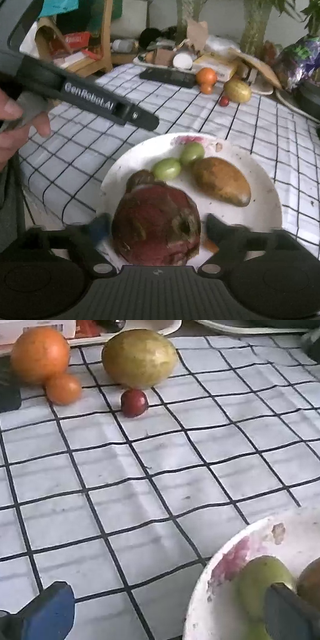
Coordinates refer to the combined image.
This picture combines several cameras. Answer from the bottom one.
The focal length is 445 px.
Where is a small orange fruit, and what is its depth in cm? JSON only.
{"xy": [62, 388], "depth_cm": 34.4}
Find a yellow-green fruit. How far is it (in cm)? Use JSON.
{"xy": [138, 357], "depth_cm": 34.9}
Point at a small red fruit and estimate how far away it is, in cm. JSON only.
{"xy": [133, 403], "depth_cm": 34.5}
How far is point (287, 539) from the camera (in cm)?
25.7
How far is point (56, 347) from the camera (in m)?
0.344
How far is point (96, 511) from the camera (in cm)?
28.0
